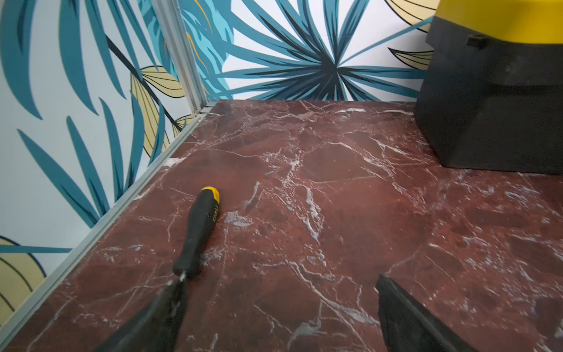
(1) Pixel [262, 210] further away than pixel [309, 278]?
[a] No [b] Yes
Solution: b
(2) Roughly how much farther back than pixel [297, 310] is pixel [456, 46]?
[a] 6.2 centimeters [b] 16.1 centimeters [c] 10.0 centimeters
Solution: a
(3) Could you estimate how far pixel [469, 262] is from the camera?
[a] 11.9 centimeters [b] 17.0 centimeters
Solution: b
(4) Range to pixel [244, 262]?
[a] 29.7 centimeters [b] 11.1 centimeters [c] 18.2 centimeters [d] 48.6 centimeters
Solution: c
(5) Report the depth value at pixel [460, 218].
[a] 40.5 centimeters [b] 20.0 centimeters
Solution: b
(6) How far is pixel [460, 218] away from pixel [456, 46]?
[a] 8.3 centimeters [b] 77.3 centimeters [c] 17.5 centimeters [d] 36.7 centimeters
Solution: c
